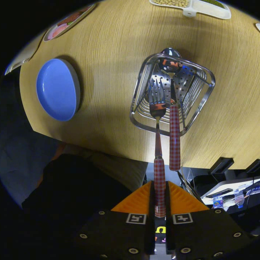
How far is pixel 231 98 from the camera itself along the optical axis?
0.497 feet

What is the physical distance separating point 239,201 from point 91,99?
717 mm

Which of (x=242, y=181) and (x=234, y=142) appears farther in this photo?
(x=242, y=181)

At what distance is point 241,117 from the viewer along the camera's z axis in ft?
0.533

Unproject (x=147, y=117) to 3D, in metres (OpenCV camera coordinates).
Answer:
(0.037, -0.030, 0.252)

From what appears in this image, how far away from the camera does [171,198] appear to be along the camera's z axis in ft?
0.291

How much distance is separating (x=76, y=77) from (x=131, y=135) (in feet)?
0.712

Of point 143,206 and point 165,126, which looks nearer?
point 143,206

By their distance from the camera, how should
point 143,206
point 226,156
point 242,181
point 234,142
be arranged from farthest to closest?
point 242,181 > point 226,156 > point 234,142 > point 143,206

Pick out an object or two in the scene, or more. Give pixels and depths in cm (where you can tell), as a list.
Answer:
- wire cutlery holder (204, 97)
- spoon (174, 137)
- round wooden table (251, 108): 13.9 cm
- blue plate (56, 89)

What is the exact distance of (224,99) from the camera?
16.0 centimetres

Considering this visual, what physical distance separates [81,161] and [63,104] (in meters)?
0.203

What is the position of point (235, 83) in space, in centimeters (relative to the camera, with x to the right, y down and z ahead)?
(17.5, -10.1, 13.0)

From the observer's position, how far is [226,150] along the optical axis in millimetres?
226

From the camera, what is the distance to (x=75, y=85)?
22.2 centimetres

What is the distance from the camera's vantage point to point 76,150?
42.7 cm

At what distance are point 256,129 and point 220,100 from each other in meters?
0.140

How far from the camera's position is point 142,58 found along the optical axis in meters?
0.174
